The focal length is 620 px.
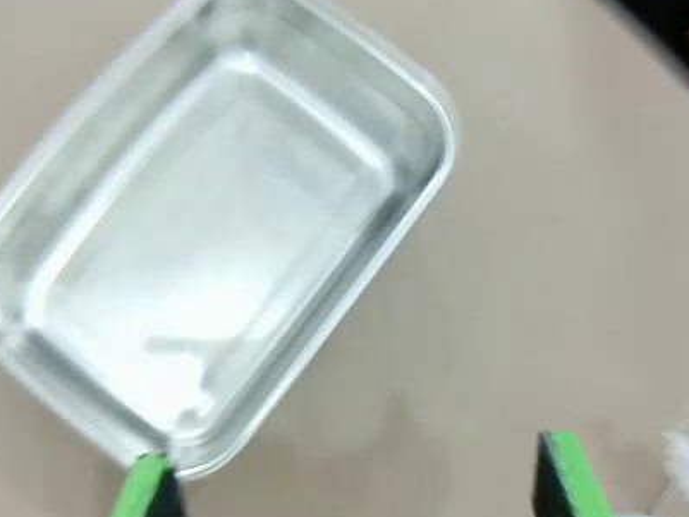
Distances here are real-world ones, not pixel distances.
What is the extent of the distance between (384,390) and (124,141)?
0.163 metres

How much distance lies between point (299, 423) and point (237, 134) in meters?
0.133

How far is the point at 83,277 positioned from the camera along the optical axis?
0.257 metres

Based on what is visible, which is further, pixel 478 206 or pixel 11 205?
pixel 478 206

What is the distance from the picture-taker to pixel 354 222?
0.284 metres

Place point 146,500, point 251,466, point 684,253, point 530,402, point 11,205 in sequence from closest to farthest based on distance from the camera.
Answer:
point 146,500
point 11,205
point 251,466
point 530,402
point 684,253

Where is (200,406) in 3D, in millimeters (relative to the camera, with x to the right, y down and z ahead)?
(-61, 61, 254)

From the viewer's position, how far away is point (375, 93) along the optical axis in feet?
0.961

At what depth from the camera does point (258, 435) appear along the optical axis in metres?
0.259

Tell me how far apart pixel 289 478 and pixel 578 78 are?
26.4 cm

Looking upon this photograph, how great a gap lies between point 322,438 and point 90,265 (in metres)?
0.127

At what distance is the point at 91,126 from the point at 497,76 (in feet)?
0.669

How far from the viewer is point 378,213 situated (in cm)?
28.6

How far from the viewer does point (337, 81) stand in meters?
0.295

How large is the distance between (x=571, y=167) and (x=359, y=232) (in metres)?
0.124

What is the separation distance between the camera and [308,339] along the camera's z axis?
9.62 inches

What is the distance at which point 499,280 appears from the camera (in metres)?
0.295

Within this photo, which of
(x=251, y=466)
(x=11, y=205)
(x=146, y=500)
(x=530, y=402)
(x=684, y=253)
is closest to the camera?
(x=146, y=500)

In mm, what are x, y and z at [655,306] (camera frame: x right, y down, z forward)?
(169, 24, 312)

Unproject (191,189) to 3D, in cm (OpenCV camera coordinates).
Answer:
(-6.8, -3.1, 27.4)

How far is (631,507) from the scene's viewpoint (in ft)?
0.940

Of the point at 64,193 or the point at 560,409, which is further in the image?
the point at 560,409
